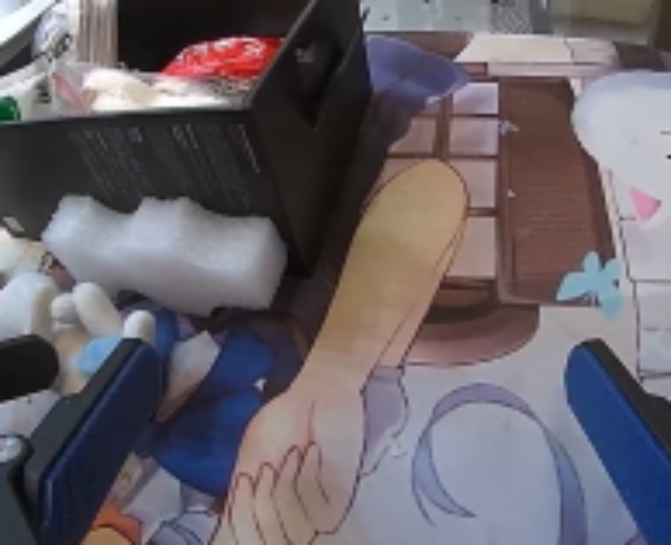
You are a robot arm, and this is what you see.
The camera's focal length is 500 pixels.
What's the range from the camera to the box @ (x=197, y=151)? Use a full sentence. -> The picture puts the box @ (x=197, y=151) at a depth of 13.5 cm.
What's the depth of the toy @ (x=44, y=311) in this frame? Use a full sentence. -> The camera is separated from the toy @ (x=44, y=311) by 14.7 cm.
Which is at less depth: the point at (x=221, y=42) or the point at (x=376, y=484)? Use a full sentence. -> The nearer to the camera, of the point at (x=221, y=42) and the point at (x=376, y=484), is the point at (x=376, y=484).
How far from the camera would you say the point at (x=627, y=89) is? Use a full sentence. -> The camera is separated from the point at (x=627, y=89) by 20.9 cm.
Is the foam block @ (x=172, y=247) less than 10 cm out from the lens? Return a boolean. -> false
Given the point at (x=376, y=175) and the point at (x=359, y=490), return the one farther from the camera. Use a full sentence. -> Out of the point at (x=376, y=175) and the point at (x=359, y=490), the one further from the camera is the point at (x=376, y=175).
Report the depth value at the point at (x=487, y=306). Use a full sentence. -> The point at (x=487, y=306) sits 15.7 cm from the camera.
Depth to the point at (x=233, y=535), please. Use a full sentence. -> Measured from the camera, the point at (x=233, y=535) is 12.6 cm away.
